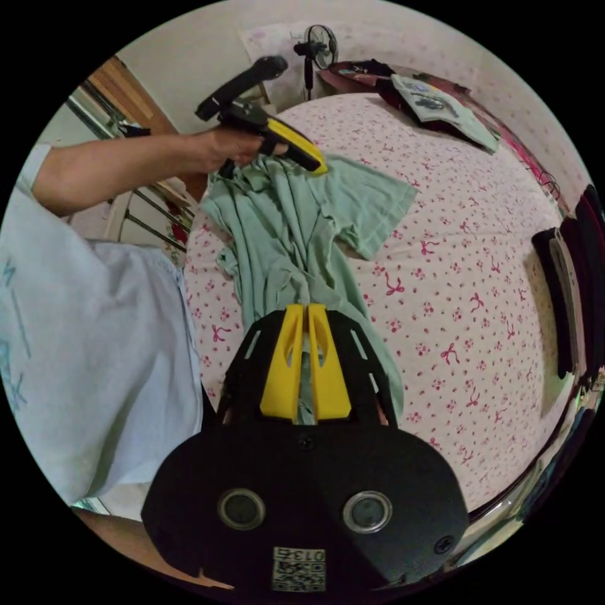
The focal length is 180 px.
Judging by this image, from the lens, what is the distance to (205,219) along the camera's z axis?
0.291 m

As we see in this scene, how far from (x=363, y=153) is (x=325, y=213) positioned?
19.4 cm

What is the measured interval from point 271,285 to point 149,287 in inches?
7.06

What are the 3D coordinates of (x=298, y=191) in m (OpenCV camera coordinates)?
(-0.007, -0.173, 0.232)

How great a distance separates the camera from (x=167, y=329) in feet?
0.682

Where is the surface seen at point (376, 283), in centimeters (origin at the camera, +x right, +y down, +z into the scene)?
(9.6, -3.1, 21.8)

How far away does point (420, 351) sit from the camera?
19.3 cm

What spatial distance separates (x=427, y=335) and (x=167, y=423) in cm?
36.1

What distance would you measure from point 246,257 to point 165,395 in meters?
0.220

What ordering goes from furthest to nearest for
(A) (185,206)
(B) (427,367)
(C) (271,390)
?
(A) (185,206), (B) (427,367), (C) (271,390)

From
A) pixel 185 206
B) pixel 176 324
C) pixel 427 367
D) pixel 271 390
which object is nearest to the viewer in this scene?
pixel 271 390

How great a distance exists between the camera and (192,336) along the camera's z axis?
247mm

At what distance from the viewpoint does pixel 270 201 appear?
9.70 inches

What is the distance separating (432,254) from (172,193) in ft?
2.998

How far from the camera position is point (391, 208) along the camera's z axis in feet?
0.758

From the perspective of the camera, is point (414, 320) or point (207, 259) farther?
point (207, 259)

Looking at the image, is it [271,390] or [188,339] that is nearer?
[271,390]

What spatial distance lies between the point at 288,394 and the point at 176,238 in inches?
32.90

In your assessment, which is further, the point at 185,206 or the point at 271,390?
the point at 185,206

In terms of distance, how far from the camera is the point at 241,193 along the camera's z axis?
0.252m

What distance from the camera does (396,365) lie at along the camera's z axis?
0.193m

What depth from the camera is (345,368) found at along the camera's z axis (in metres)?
0.075

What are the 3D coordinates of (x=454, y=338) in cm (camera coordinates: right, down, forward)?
(20.6, 4.3, 18.7)
